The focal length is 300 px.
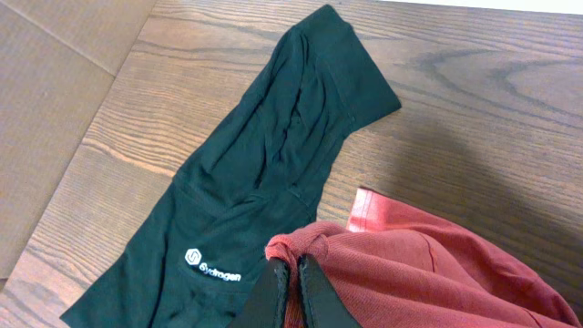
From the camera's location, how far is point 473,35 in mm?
386

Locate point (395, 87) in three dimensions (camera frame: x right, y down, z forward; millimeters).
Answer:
(136, -102, 394)

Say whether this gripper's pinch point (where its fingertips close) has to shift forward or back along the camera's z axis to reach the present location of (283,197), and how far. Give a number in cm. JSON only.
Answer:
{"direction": "forward", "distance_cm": 26.9}

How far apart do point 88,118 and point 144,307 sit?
0.35 meters

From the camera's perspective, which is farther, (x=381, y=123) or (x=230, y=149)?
(x=230, y=149)

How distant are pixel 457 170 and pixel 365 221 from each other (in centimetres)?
12.2

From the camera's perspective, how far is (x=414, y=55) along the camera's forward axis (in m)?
0.40

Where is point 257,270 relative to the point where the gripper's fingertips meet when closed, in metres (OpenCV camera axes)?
(-0.043, 0.094, 0.263)

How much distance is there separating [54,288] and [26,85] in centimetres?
30.6

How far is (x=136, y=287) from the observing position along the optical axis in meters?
0.40

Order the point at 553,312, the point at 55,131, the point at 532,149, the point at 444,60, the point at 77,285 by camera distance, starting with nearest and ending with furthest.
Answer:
the point at 553,312
the point at 532,149
the point at 444,60
the point at 77,285
the point at 55,131

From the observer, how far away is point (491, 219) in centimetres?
31.9

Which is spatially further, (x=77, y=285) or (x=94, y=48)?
(x=94, y=48)

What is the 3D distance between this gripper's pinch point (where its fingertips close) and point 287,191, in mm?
270

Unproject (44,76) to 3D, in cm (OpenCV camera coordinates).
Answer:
(-37.9, -13.4, 44.4)

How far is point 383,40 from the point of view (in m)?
0.42

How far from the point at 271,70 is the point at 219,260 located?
269mm

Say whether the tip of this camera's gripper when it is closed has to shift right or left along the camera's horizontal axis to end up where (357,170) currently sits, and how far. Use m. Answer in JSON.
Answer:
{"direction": "right", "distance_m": 0.081}

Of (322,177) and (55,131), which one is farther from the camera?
(55,131)

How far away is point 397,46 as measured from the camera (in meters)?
0.41

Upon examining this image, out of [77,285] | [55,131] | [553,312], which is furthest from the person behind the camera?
[55,131]

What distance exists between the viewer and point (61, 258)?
45.8 centimetres

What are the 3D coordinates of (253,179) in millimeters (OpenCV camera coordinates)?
(-52, 20, 384)

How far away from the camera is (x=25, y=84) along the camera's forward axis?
426 millimetres

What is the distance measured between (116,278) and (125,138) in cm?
22.3

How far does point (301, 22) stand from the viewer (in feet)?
1.49

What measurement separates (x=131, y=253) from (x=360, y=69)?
413mm
